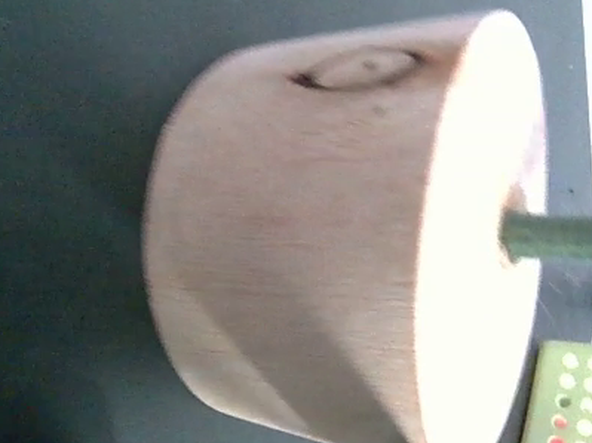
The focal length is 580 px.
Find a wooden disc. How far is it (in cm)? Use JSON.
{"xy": [341, 302], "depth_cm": 8.1}
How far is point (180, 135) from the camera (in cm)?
9.9
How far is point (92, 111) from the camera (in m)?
0.088
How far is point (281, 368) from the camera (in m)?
0.093
